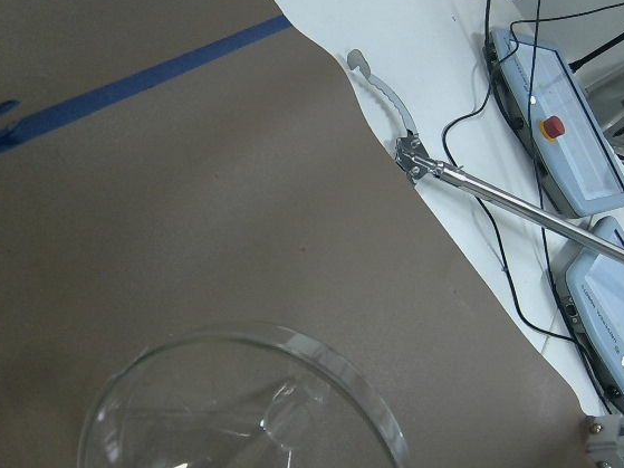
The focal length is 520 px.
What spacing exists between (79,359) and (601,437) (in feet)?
1.14

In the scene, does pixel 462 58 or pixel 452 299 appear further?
pixel 462 58

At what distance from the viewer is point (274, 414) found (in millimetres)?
238

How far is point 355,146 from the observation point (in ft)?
1.12

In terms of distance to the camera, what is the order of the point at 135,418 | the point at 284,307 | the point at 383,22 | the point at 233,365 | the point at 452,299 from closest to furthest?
the point at 135,418
the point at 233,365
the point at 284,307
the point at 452,299
the point at 383,22

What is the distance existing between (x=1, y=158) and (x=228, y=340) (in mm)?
121

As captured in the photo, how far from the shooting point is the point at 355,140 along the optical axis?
0.34 meters

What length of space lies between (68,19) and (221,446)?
213mm

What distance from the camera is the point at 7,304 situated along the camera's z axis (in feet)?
0.65

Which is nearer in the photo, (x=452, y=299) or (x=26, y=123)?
(x=26, y=123)

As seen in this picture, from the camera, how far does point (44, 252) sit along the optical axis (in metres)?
0.21

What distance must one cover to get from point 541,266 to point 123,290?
0.54m

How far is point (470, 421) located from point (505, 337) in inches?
2.94

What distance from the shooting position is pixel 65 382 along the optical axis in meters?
0.20

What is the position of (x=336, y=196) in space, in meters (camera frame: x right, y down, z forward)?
(0.015, -0.023, 0.317)

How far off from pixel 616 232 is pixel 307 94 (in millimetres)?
591

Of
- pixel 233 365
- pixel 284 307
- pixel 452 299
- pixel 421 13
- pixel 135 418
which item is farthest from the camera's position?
pixel 421 13

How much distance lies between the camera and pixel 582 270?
621 millimetres

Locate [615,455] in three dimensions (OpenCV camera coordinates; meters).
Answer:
(0.208, 0.152, 0.347)

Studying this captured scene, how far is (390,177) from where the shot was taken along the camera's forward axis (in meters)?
0.35

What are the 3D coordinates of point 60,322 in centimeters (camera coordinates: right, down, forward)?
(-9.8, 3.5, 20.5)

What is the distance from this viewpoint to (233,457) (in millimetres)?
222

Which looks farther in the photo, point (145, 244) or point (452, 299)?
point (452, 299)
